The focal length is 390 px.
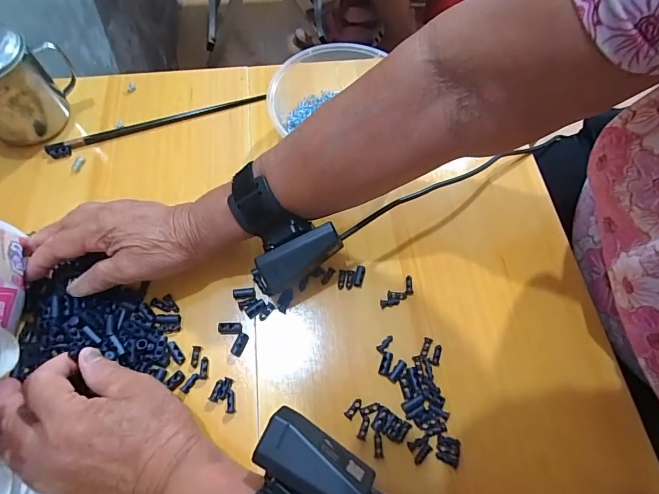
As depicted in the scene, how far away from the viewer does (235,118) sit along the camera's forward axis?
42.5cm

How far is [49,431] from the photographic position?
23.8 cm

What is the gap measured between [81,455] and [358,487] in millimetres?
170

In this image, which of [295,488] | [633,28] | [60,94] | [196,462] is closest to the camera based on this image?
[633,28]

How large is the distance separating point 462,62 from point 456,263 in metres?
0.186

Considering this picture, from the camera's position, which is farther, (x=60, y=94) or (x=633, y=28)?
(x=60, y=94)

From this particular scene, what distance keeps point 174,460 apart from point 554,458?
0.881 feet

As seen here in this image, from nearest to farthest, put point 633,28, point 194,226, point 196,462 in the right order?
point 633,28 → point 196,462 → point 194,226

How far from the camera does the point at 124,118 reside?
17.73 inches

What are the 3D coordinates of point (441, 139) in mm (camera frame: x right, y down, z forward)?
(73, -70, 256)

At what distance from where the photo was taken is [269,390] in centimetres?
30.8

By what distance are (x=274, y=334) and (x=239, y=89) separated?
0.301 m

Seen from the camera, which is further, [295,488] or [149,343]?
[149,343]

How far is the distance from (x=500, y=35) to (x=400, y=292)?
0.207 meters

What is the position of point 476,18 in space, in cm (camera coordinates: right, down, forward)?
(8.2, -12.8, 22.0)

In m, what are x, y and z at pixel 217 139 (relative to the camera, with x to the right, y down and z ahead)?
(-0.115, -0.111, 0.402)

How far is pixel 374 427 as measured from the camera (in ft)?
0.983

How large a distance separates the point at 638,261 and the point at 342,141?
0.209m

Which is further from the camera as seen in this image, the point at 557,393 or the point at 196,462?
the point at 557,393

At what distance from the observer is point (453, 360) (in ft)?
1.046

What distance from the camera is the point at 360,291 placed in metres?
0.346

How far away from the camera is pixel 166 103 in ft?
1.501

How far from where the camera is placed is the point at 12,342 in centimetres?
25.3
